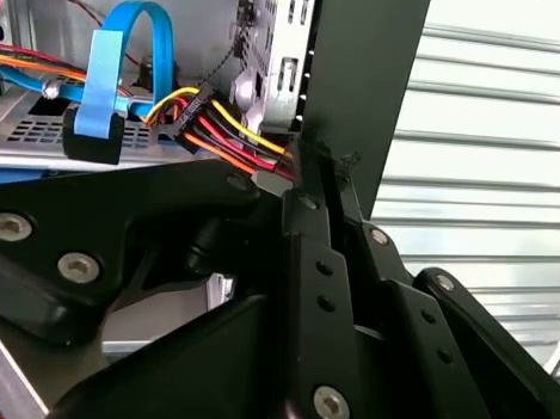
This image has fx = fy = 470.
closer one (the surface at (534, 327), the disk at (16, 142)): The disk at (16, 142)
